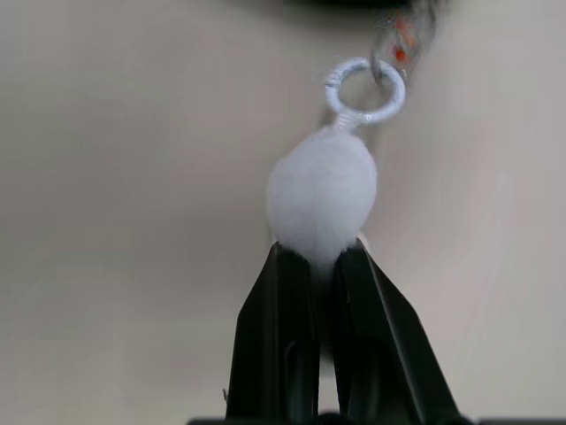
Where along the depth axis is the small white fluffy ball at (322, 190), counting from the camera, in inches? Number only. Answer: 3.0
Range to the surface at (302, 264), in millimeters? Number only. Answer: 71
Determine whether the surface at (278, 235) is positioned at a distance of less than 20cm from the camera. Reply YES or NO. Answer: YES
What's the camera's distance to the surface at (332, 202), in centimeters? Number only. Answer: 7.5
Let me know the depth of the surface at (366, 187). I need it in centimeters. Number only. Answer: 8.0
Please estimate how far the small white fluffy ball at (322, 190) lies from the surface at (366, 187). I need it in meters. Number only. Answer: 0.011
